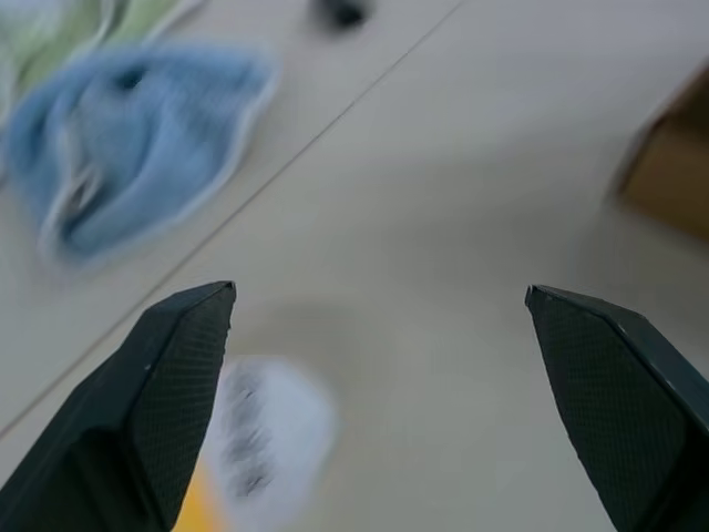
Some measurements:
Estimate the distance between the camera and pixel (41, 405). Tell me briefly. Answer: About 22.9 centimetres from the camera.
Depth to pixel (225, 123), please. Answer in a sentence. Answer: That's 29.1 centimetres.
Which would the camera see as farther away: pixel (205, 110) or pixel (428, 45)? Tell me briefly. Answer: Pixel (428, 45).
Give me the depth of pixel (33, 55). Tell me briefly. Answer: 37.6 centimetres.
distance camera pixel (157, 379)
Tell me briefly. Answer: About 6.3 centimetres from the camera.
